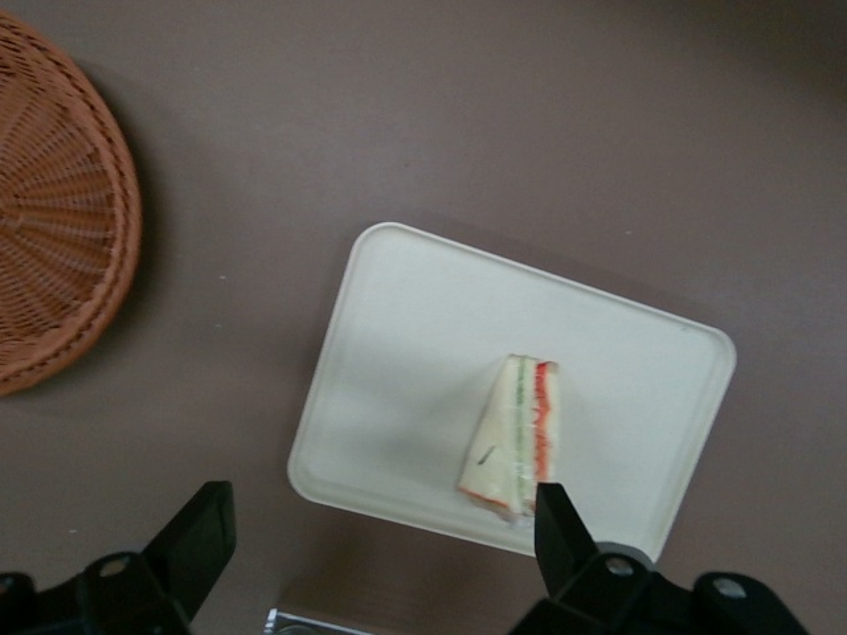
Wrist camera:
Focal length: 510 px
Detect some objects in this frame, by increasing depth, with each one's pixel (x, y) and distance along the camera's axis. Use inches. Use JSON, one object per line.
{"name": "brown wicker basket", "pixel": [70, 199], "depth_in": 16.2}
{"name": "sandwich wedge", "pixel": [514, 447], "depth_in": 16.4}
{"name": "white rectangular tray", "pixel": [421, 330], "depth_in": 18.3}

